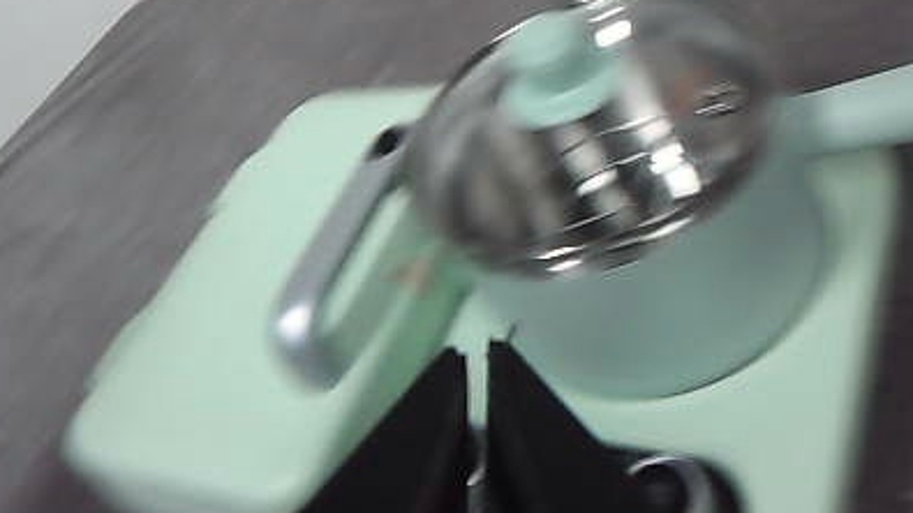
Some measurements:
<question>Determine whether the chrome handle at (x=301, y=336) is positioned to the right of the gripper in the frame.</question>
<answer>no</answer>
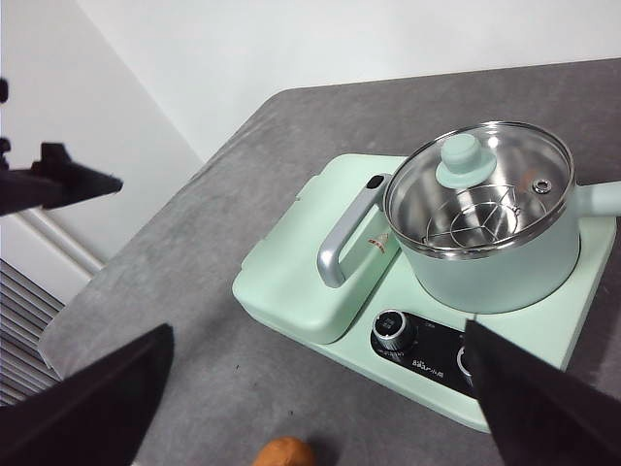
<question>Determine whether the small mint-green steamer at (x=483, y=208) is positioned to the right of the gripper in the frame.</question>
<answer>yes</answer>
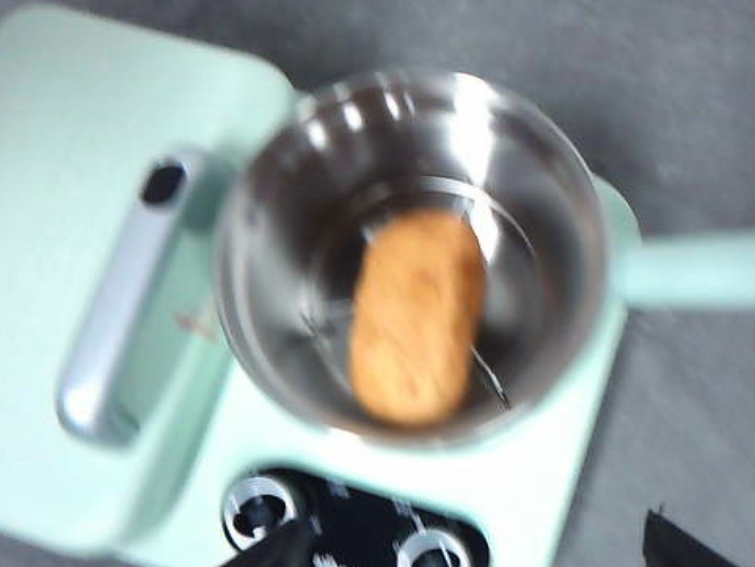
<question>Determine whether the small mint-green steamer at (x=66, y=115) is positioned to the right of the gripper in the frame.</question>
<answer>no</answer>
